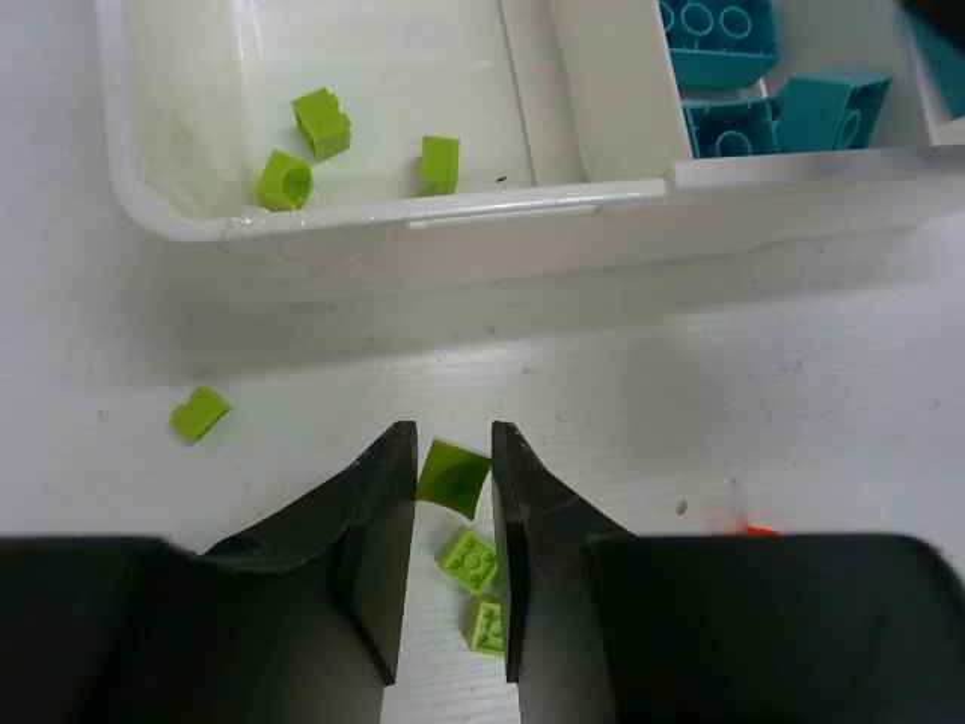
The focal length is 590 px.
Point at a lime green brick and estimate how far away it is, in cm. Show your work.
Position in the image: (468, 558)
Edge pixels: (448, 544), (493, 577)
Span in pixels = √((493 - 448)² + (577 - 544)²) = 56 px
Real span ≈ 1.9 cm
Distance from the camera = focal length × real span / span in pixels = 590 × 1.9 / 56 = 20.0 cm
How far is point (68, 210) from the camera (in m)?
0.193
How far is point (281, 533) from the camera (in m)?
0.079
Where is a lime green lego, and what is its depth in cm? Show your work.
Position in the image: (205, 408)
Edge pixels: (179, 432), (217, 394)
Span in pixels = √((217 - 179)² + (432 - 394)²) = 54 px
Real span ≈ 1.7 cm
Distance from the camera = focal length × real span / span in pixels = 590 × 1.7 / 54 = 18.6 cm
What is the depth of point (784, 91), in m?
0.187
